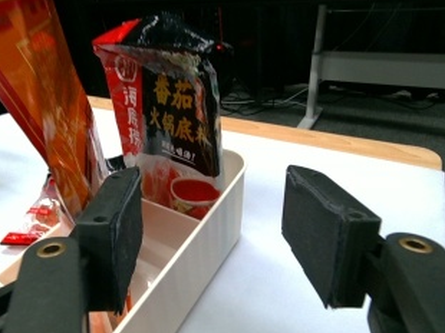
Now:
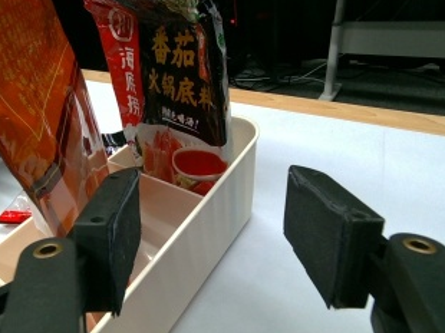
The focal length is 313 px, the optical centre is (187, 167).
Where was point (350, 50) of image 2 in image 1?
[330, 78]
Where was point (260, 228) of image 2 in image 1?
[247, 248]
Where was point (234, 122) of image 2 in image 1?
[225, 154]
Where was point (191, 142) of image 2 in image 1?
[188, 173]
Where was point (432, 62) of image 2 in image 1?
[405, 89]
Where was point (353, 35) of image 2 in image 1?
[332, 63]
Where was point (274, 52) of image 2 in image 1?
[259, 77]
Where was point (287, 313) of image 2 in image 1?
[273, 324]
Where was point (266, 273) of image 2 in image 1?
[254, 289]
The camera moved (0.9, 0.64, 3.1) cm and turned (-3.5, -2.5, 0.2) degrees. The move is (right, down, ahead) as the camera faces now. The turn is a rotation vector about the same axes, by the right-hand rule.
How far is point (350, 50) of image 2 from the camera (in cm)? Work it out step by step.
Same point in image 1: (330, 78)
Lens distortion: small
With the camera's turn undone = (330, 78) rotated by (3.5, 2.5, -0.2) degrees = (350, 54)
Shift in y = 54 - 50 = 4 px, too small to triangulate
Depth ≈ 154.7 cm
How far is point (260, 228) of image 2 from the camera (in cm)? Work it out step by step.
Same point in image 1: (247, 248)
Lens distortion: small
With the camera's turn undone = (247, 248) rotated by (3.5, 2.5, -0.2) degrees = (261, 228)
Shift in x = 261 - 260 = 1 px, too small to triangulate
Depth ≈ 27.8 cm
